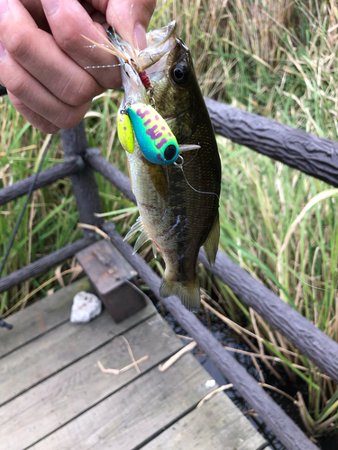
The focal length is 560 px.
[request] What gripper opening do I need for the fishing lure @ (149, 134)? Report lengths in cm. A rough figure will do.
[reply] 3 centimeters.
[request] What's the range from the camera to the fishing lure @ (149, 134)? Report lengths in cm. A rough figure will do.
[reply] 34 centimeters.
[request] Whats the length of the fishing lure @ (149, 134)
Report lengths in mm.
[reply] 44 millimeters.
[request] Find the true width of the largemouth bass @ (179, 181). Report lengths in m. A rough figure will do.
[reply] 0.06 meters.
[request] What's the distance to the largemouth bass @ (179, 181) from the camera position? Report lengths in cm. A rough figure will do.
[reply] 38 centimeters.
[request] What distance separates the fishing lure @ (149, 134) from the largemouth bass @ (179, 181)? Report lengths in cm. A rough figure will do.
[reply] 6 centimeters.
